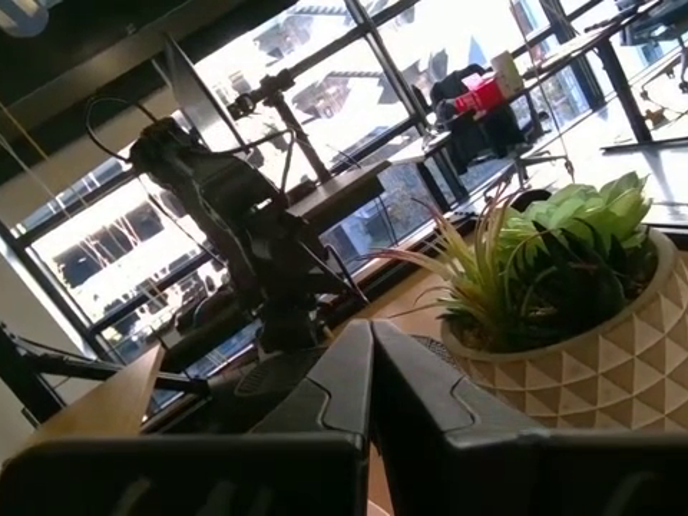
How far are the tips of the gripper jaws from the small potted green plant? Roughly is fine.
154 mm.

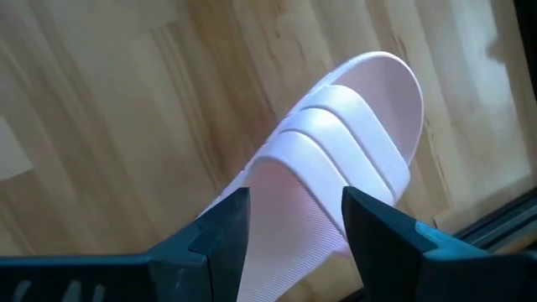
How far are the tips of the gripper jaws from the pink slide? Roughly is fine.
69 mm.

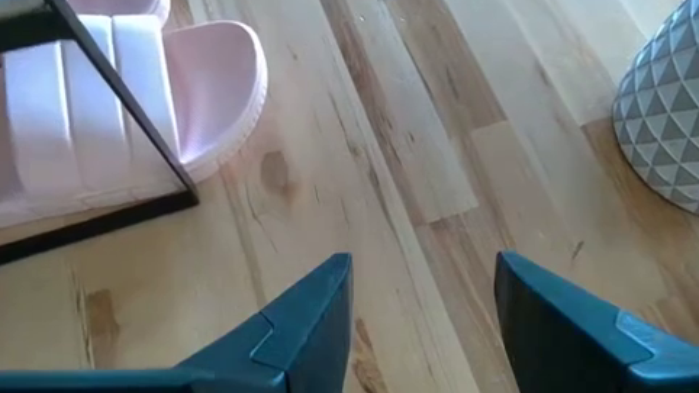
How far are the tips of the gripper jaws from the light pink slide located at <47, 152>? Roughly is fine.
201 mm.

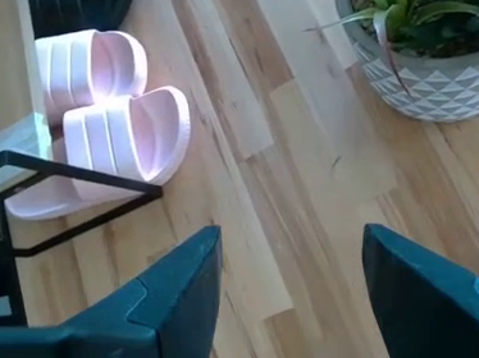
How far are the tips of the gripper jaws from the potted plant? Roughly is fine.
163 mm.

